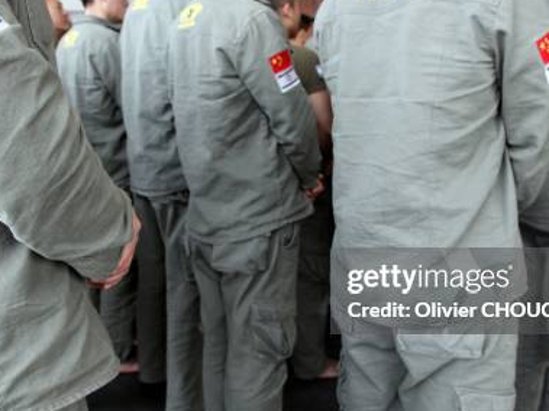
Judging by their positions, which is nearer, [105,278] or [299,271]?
[105,278]

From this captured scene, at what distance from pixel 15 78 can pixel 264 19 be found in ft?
3.48

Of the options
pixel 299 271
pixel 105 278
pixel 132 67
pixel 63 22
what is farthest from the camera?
pixel 63 22

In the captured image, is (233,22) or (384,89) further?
(233,22)

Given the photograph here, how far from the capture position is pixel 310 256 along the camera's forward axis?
264 cm

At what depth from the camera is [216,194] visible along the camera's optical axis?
1746 mm

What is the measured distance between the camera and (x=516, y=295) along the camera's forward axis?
131 centimetres

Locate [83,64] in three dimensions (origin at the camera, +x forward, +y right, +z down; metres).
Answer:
(2.44, -0.80, -0.59)

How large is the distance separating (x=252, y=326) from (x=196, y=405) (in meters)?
0.69

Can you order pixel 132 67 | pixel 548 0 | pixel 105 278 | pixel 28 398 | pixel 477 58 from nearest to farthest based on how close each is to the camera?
pixel 28 398
pixel 105 278
pixel 477 58
pixel 548 0
pixel 132 67

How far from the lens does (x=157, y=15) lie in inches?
80.2

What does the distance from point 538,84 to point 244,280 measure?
0.96m

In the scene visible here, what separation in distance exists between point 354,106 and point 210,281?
2.70 feet

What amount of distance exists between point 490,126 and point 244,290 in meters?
0.86

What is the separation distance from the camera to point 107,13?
2.68 m

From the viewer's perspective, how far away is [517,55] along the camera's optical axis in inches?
45.0

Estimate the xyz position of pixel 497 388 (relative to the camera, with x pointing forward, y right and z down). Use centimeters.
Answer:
(125, 46, 38)

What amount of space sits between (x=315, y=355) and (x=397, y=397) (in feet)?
3.90

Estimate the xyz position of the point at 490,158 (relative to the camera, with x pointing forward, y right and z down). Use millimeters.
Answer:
(1222, 438, -96)

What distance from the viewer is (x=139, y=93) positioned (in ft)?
6.78

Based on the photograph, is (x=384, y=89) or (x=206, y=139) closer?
(x=384, y=89)

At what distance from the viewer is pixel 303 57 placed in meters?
2.37

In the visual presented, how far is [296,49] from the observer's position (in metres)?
2.40
